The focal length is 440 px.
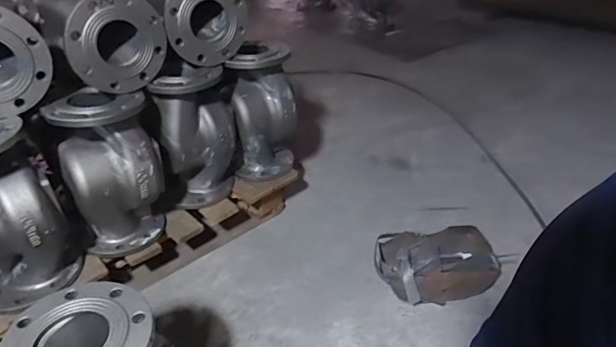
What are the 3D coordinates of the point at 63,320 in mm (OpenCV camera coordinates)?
(-361, 217, 645)

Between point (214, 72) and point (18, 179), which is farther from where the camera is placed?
point (214, 72)

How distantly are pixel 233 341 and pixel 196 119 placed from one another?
1.832ft

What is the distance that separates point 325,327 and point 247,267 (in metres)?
0.291

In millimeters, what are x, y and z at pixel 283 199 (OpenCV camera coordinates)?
(-84, 90, 1506)

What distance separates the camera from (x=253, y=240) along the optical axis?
4.349 feet

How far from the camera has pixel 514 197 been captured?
145.7 cm

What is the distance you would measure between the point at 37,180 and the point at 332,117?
1.294 m

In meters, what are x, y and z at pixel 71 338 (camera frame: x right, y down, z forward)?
(-0.355, 0.248, 0.656)

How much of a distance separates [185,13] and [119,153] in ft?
1.195

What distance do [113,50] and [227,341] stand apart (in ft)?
2.321

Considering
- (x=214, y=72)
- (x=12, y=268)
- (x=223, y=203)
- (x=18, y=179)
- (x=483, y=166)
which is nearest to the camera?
(x=18, y=179)

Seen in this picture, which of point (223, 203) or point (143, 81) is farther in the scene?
point (223, 203)

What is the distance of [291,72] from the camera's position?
253.1 centimetres

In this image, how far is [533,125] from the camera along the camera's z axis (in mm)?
1737

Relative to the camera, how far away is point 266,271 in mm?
1223

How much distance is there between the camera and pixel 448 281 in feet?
3.444

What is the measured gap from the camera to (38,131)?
113.1 cm

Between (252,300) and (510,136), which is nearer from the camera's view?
(252,300)

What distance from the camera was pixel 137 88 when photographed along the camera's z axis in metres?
1.019

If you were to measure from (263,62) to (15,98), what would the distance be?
0.574 meters

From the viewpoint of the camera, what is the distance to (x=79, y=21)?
2.879 feet

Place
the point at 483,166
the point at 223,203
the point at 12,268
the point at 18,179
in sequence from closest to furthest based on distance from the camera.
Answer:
the point at 18,179, the point at 12,268, the point at 223,203, the point at 483,166
